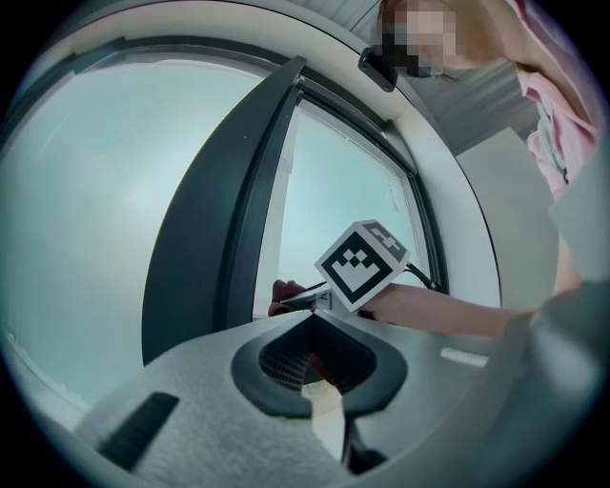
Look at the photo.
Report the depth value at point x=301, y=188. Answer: about 366 mm
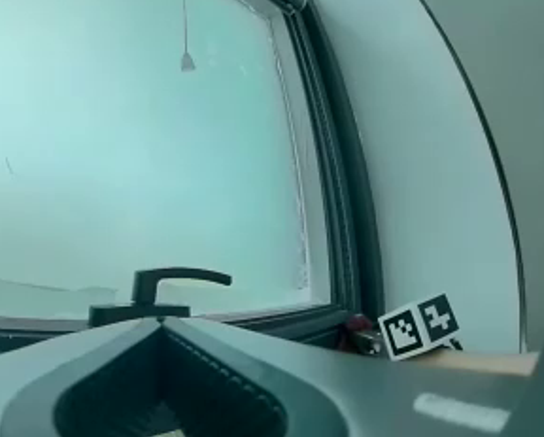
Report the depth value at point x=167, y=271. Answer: about 306 mm
